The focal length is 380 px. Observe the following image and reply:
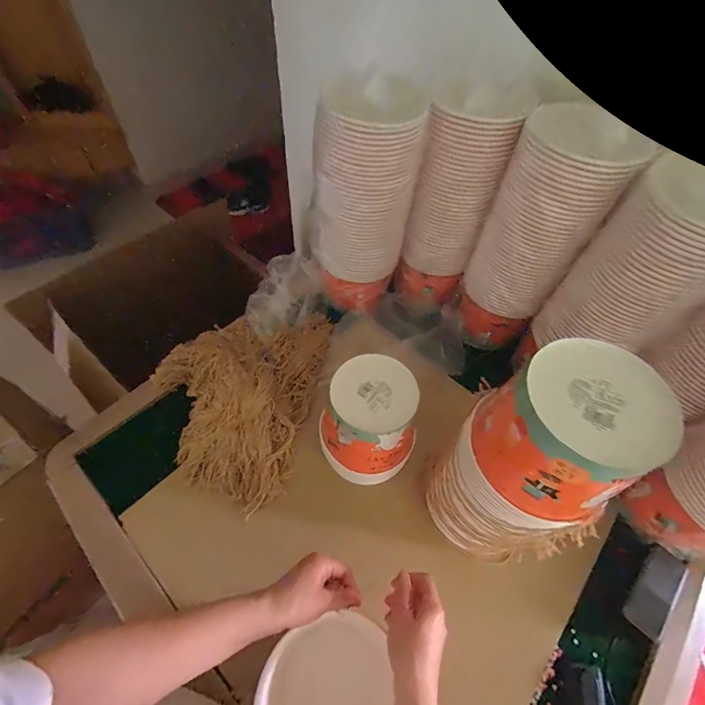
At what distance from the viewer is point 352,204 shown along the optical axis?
2.160 ft

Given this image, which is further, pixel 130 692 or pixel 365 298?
pixel 365 298

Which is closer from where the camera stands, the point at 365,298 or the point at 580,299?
the point at 580,299

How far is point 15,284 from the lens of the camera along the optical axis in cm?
95.0

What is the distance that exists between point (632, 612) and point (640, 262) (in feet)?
1.619

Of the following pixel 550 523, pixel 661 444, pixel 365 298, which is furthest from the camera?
pixel 365 298

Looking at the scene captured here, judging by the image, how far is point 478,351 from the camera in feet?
2.588

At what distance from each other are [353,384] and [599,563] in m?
0.490

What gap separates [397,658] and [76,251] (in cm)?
109.3

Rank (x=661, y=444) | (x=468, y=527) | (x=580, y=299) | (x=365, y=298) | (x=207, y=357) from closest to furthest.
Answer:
1. (x=661, y=444)
2. (x=468, y=527)
3. (x=580, y=299)
4. (x=207, y=357)
5. (x=365, y=298)

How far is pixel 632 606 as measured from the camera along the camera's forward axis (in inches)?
21.39

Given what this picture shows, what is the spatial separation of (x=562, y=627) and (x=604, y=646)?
5.5 cm

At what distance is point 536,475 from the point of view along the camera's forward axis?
35.5 centimetres

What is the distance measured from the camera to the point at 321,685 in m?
0.484

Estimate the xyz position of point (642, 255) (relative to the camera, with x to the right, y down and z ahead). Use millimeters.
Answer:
(377, -126, 490)

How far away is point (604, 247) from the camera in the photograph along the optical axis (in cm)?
53.3

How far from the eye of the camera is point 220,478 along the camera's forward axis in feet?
2.041

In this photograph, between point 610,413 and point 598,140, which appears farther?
point 598,140

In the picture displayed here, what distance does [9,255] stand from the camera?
888mm

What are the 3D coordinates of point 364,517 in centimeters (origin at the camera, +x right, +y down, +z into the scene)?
(2.0, 28.7, 65.6)

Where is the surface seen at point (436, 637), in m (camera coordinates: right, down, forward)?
(0.085, 0.289, 0.381)

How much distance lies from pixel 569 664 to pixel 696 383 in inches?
17.08

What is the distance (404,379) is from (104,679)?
1.452ft
